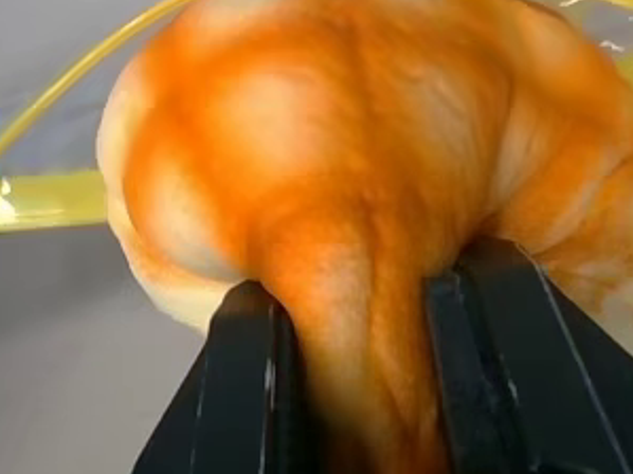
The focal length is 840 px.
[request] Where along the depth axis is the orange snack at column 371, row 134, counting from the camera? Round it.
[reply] 8 cm
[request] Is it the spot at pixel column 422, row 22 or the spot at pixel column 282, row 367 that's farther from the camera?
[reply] the spot at pixel column 422, row 22
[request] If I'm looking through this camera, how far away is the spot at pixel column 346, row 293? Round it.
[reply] 7 cm
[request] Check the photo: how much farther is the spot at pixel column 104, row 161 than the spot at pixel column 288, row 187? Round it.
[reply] 2 cm
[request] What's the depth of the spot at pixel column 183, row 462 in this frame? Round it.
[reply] 7 cm
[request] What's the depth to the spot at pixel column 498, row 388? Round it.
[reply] 7 cm
